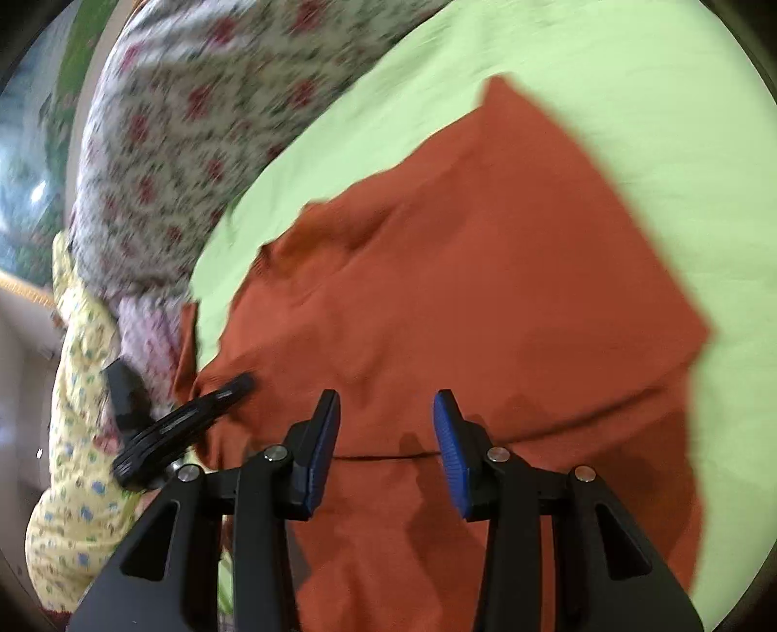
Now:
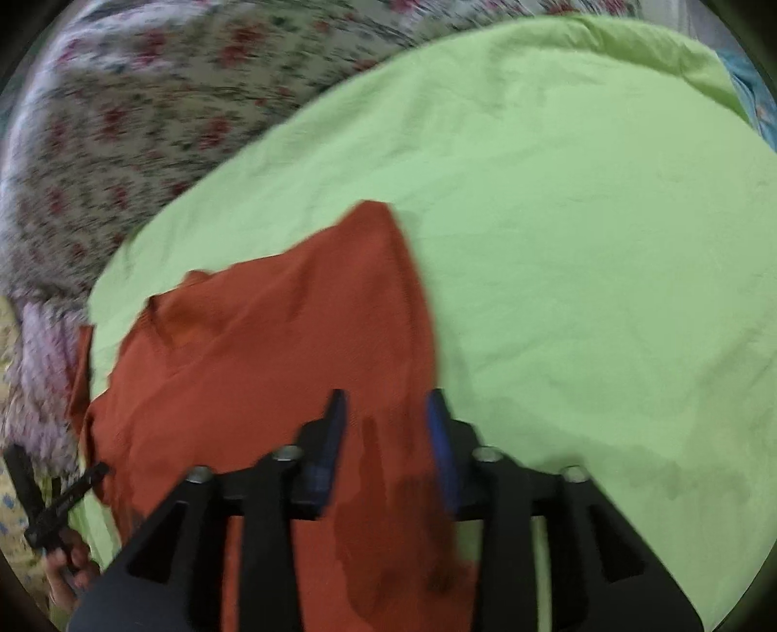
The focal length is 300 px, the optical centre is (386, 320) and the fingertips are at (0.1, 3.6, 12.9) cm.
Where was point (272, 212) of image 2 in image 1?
[382, 137]
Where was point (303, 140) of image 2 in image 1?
[392, 80]
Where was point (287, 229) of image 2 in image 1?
[400, 146]
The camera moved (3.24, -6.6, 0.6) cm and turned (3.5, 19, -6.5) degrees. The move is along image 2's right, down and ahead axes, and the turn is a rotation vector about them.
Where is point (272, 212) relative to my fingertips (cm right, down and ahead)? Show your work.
In image 1: (382, 137)
Lens distortion: too large to triangulate
Depth ≈ 23.6 cm
Right of the camera ≈ -9.9 cm
Down from the camera ≈ -9.4 cm
From the fingertips = (right, down, depth) - fingertips = (-9.9, -9.4, 23.6) - (0.1, 3.6, 12.9) = (-10.0, -13.0, 10.7) cm
Would the fingertips close on that exact spot? no
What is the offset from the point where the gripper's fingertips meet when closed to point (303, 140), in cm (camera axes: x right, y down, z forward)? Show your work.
In image 1: (392, 80)
Lens distortion: too large to triangulate
Depth ≈ 24.1 cm
Right of the camera ≈ -7.9 cm
Down from the camera ≈ -17.1 cm
From the fingertips = (right, down, depth) - fingertips = (-7.9, -17.1, 24.1) - (0.1, 3.6, 12.9) = (-8.0, -20.7, 11.2) cm
Would the fingertips close on that exact spot? no
